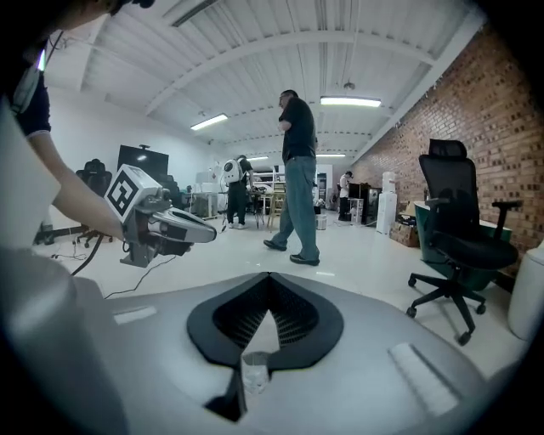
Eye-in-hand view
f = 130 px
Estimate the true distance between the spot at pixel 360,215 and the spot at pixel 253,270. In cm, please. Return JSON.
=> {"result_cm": 378.0}
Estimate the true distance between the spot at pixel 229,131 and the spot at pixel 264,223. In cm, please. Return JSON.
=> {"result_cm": 331.7}
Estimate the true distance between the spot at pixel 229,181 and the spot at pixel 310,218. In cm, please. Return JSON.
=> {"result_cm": 171.4}
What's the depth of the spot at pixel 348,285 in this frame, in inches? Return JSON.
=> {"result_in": 30.9}
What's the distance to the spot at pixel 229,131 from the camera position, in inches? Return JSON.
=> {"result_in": 149.6}
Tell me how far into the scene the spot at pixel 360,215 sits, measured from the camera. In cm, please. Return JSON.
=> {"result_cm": 344.6}
